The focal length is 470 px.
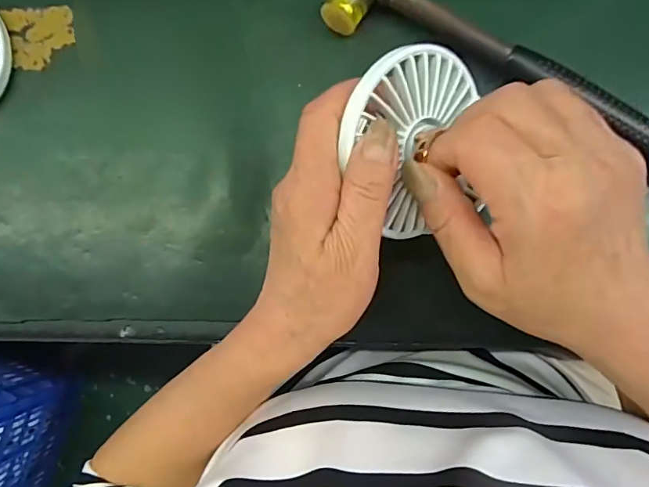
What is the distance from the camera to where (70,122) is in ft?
1.041

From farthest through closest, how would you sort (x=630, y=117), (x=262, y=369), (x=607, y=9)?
1. (x=607, y=9)
2. (x=630, y=117)
3. (x=262, y=369)

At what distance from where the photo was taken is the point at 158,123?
31.1 cm

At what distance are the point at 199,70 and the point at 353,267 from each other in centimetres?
18.2

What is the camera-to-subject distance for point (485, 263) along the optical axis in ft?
0.698

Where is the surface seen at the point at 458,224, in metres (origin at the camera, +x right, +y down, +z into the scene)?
(0.056, -0.006, 0.218)

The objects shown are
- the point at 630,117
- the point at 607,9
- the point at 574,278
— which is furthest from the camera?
the point at 607,9

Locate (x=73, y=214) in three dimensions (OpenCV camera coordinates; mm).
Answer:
(-176, -20, 313)

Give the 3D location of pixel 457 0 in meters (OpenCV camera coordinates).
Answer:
(0.080, -0.149, 0.334)

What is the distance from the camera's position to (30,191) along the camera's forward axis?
31.4 cm

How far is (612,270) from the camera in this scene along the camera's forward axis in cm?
20.3

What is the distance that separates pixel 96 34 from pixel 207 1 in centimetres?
7.9

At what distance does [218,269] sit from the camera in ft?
0.999

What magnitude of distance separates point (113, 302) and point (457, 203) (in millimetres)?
227

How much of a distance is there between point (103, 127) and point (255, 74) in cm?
10.9

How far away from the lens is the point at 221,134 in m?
0.308

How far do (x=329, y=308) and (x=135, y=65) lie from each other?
218mm

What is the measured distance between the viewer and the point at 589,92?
0.981ft

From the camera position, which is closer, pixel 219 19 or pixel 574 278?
pixel 574 278

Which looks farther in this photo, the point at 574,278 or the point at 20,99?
the point at 20,99

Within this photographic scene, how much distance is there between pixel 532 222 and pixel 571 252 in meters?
0.020

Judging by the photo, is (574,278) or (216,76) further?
(216,76)

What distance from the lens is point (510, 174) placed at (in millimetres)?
195
